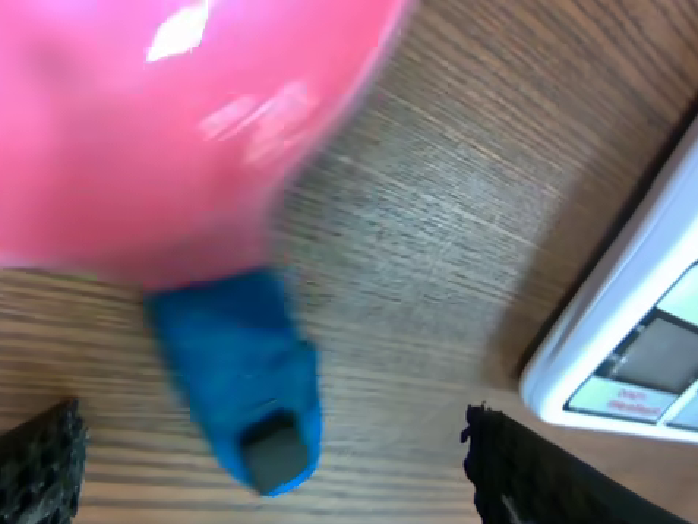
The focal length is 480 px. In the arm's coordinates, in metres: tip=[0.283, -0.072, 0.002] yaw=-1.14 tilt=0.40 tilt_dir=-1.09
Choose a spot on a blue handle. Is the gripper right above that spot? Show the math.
Blue handle: at (242, 387)
Where the gripper would land: (274, 421)
Offset right in the image ≈ -0.006 m
Offset up in the image ≈ 0.008 m
Image right, in the arm's axes = (cos(yaw), sin(yaw)) = (cos(-1.14), sin(-1.14)) = (0.418, -0.909)
Image up, in the arm's axes = (-sin(yaw), cos(yaw)) = (0.909, 0.418)
Move = offset right * image right + offset up * image up = -0.006 * (0.418, -0.909) + 0.008 * (0.909, 0.418) = (0.005, 0.009) m
Goal = tip + move = (0.283, -0.072) + (0.005, 0.009) = (0.288, -0.063) m
Distance to move = sqrt(0.005^2 + 0.009^2) = 0.010 m
Lined up (within 0.02 m)? 0.010 < 0.02, so yes
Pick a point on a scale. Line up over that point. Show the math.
Scale: at (679, 337)
Where the gripper would land: (274, 421)
Offset right in the image ≈ 0.127 m
Offset up in the image ≈ -0.007 m, ignoring height (the point only appears above the landing spot because of the viewpoint)
Image right, in the arm's axes = (cos(yaw), sin(yaw)) = (cos(-1.14), sin(-1.14)) = (0.418, -0.909)
Image up, in the arm's axes = (-sin(yaw), cos(yaw)) = (0.909, 0.418)
Move = offset right * image right + offset up * image up = 0.127 * (0.418, -0.909) + (-0.007) * (0.909, 0.418) = (0.047, -0.118) m
Goal = tip + move = (0.283, -0.072) + (0.047, -0.118) = (0.330, -0.190) m
Distance to move = sqrt(0.047^2 + (-0.118)^2) = 0.127 m
Lined up before the move (within 0.02 m)? 0.127 >= 0.02, so no
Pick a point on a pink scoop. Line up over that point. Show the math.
Pink scoop: at (81, 117)
Where the gripper would land: (274, 421)
Offset right in the image ≈ -0.027 m
Offset up in the image ≈ 0.060 m
Image right, in the arm's axes = (cos(yaw), sin(yaw)) = (cos(-1.14), sin(-1.14)) = (0.418, -0.909)
Image up, in the arm's axes = (-sin(yaw), cos(yaw)) = (0.909, 0.418)
Move = offset right * image right + offset up * image up = -0.027 * (0.418, -0.909) + 0.060 * (0.909, 0.418) = (0.043, 0.050) m
Goal = tip + move = (0.283, -0.072) + (0.043, 0.050) = (0.326, -0.022) m
Distance to move = sqrt(0.043^2 + 0.050^2) = 0.066 m
Lined up before the move (within 0.02 m)? 0.066 >= 0.02, so no
